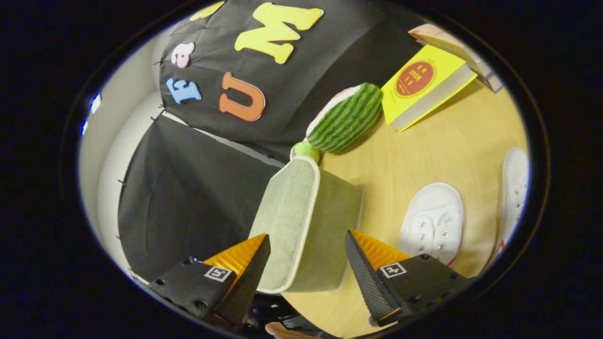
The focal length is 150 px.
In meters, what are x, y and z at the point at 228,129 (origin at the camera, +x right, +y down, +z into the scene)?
(-0.499, -0.310, 0.858)

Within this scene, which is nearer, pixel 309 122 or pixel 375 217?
pixel 375 217

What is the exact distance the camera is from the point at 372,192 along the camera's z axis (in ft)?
0.970

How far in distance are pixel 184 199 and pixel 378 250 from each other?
1.097 meters

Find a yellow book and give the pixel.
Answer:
[424,89]

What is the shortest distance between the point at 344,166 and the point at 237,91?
657 mm

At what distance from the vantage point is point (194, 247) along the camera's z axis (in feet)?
2.172

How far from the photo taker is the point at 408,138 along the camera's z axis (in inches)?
10.30

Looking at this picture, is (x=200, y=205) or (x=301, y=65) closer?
(x=301, y=65)

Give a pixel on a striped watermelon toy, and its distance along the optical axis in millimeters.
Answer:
(348, 117), 343 millimeters

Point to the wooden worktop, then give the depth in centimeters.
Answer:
(424,155), 21.1 centimeters

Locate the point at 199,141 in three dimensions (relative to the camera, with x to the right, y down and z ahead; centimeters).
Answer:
(-80.6, -25.6, 91.5)

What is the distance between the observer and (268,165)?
1.105 m

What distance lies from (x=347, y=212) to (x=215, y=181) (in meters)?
0.940

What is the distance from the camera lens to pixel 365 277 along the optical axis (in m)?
0.068

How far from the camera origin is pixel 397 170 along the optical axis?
260 mm

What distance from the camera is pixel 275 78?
517 millimetres

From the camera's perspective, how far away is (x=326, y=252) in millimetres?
207

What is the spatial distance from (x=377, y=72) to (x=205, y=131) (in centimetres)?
115.2

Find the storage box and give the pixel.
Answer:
(308,221)
